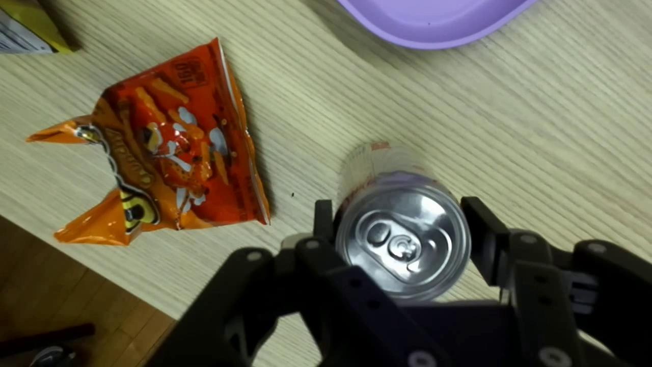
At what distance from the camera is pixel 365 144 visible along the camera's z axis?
0.782ft

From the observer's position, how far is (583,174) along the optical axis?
24.4 centimetres

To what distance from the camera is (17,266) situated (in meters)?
1.13

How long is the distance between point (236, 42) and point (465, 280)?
8.84 inches

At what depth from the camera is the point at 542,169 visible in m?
0.24

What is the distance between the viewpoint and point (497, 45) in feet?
0.75

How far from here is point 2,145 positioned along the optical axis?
0.26 m

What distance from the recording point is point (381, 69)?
23.4 cm

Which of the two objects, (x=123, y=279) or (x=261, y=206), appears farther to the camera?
(x=123, y=279)

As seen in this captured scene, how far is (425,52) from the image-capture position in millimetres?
231

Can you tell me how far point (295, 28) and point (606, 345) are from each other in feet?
0.70

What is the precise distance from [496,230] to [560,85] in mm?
150

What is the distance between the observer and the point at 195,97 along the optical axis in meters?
0.21

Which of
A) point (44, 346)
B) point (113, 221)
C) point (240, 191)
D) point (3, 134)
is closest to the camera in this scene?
point (113, 221)

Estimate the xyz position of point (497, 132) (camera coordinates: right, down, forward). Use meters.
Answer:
(0.109, -0.033, 0.241)

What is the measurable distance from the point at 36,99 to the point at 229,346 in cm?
25.8

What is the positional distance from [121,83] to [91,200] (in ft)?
0.37

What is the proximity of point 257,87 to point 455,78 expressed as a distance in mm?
125

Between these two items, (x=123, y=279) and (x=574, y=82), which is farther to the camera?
(x=123, y=279)

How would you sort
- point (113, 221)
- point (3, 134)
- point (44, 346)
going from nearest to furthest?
point (113, 221), point (3, 134), point (44, 346)

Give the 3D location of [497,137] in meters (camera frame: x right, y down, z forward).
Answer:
(0.109, -0.030, 0.241)

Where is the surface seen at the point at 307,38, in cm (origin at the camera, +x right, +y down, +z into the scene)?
(-1.3, -9.0, 23.2)

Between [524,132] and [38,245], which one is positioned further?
[38,245]
